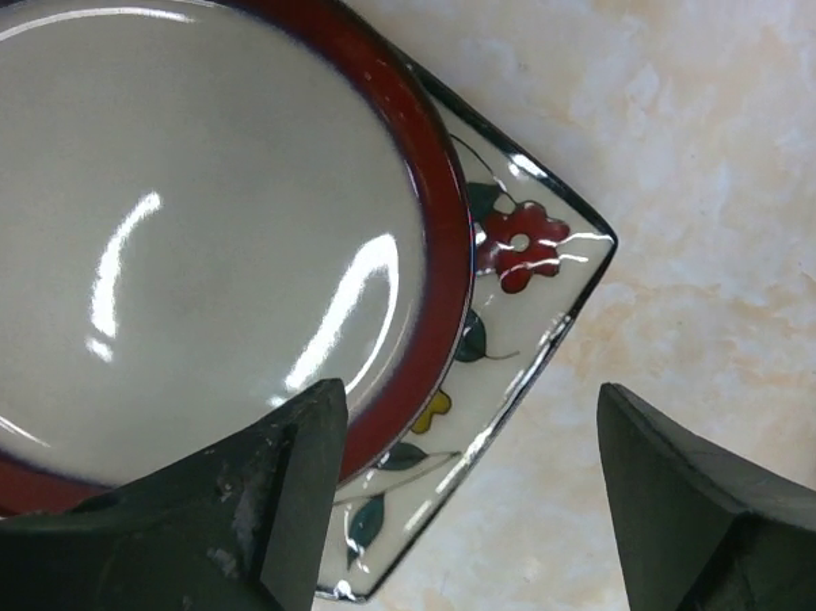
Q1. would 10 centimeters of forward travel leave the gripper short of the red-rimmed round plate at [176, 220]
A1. no

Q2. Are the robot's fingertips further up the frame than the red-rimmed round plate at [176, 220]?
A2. no

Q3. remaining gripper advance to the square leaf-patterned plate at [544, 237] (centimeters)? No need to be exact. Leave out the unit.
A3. 11

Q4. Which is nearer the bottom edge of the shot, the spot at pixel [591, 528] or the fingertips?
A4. the spot at pixel [591, 528]

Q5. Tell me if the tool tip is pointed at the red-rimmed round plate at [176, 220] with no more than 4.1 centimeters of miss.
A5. no

